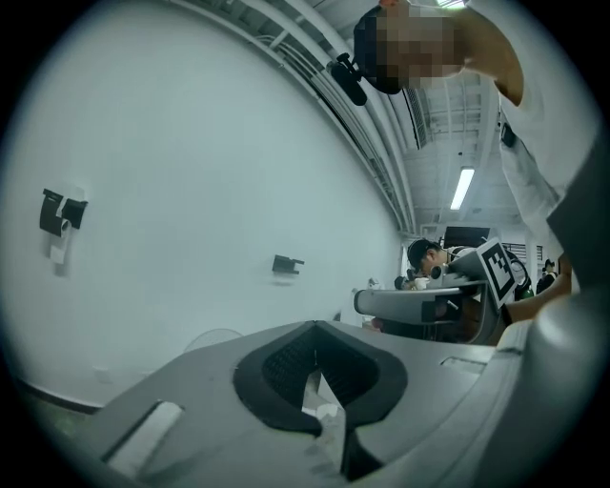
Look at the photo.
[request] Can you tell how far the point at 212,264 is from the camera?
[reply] about 0.59 meters
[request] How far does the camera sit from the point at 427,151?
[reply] about 1.43 meters
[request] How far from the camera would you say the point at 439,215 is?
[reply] about 2.55 meters
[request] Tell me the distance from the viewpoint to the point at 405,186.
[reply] about 1.84 meters
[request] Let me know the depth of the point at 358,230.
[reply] about 1.67 meters
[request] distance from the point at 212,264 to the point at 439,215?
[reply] about 4.03 meters
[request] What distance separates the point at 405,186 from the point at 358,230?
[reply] about 1.13 meters
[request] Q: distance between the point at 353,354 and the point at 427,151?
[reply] about 2.52 meters
